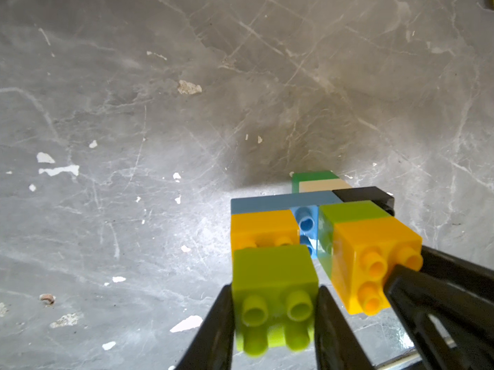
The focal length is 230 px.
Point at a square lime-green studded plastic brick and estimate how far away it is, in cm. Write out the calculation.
Location: (274, 278)
Edges: (233, 303), (315, 298)
Size in pixels = sqrt((315 - 233)^2 + (303 - 298)^2) = 82 px
True size ≈ 2.9 cm
Depth = focal length * true size / size in pixels = 230 * 2.9 / 82 = 8.1 cm
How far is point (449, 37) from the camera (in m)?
0.180
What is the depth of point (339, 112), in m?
0.179
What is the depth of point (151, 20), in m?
0.143
